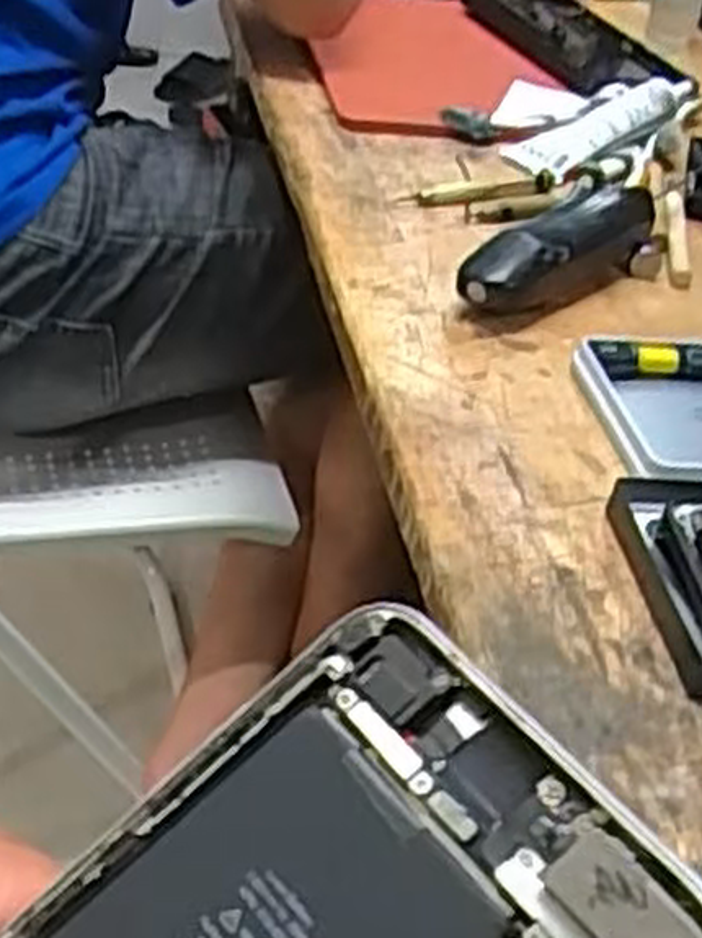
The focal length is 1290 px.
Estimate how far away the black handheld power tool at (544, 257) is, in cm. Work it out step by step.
Opposite edges: (457, 294), (655, 213)
Actual size parallel to the image plane ~ 10.6 cm
Size in the image = sqrt((655 - 457)**2 + (294 - 213)**2) = 214 px
Depth = focal length * actual size / size in the image = 1290 * 10.6 / 214 = 63.9 cm
